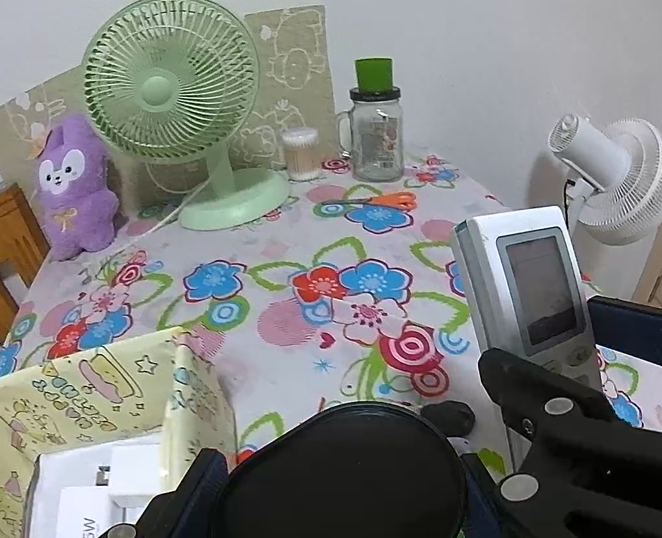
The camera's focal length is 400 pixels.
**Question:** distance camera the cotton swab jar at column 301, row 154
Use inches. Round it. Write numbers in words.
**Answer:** twenty-four inches

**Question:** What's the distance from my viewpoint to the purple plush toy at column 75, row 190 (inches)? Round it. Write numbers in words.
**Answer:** twenty inches

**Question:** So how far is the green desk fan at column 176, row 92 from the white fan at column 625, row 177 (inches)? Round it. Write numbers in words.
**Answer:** thirty inches

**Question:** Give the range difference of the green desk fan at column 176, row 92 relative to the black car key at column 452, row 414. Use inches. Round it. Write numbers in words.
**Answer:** five inches

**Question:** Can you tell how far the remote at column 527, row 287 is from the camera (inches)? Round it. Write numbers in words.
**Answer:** five inches

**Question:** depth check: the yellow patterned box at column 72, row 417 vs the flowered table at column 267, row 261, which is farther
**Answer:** the flowered table

